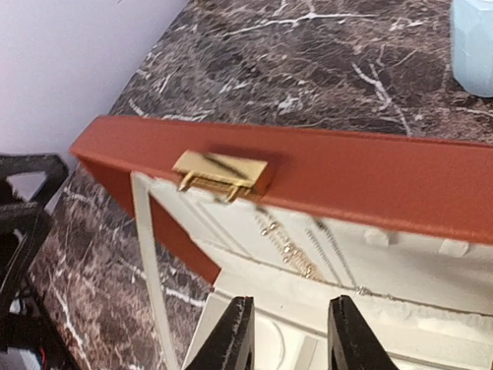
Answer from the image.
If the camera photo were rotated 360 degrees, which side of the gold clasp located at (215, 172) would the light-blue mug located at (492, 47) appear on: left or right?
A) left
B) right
B) right

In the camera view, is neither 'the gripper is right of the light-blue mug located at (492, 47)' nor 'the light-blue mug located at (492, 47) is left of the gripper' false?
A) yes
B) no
B) no

